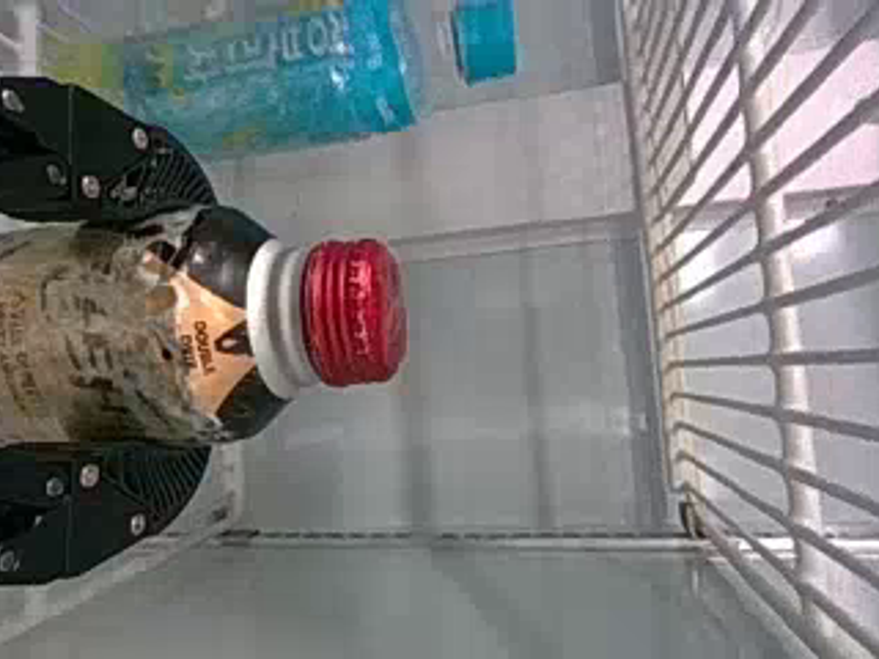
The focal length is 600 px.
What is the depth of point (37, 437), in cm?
15.7
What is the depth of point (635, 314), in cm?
36.5
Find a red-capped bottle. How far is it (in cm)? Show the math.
Pixel: (149, 333)
Edge pixels: (157, 218), (157, 440)
Apparent size = 440 − 218 = 222 px
Physical size ≈ 5.6 cm
Depth = focal length × physical size / apparent size = 600 × 5.6 / 222 = 15.1 cm
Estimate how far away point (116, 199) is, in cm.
14.0
